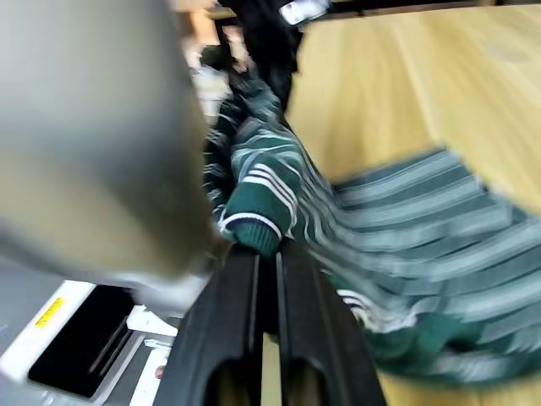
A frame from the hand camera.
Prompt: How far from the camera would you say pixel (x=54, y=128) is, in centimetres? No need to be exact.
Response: Measured from the camera, pixel (x=54, y=128) is 11 cm away.

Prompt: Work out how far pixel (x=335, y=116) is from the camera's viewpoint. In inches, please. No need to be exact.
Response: From the viewpoint of this photo, pixel (x=335, y=116) is 16 in away.

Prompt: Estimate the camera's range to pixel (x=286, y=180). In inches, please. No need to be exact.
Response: Seen from the camera, pixel (x=286, y=180) lies at a depth of 4 in.

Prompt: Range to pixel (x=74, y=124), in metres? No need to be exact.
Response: From the lens, pixel (x=74, y=124) is about 0.12 m away.

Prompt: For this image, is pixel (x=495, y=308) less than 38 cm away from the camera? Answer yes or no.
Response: Yes

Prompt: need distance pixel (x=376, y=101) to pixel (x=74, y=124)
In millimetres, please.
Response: The Euclidean distance from pixel (x=376, y=101) to pixel (x=74, y=124) measures 415 mm.

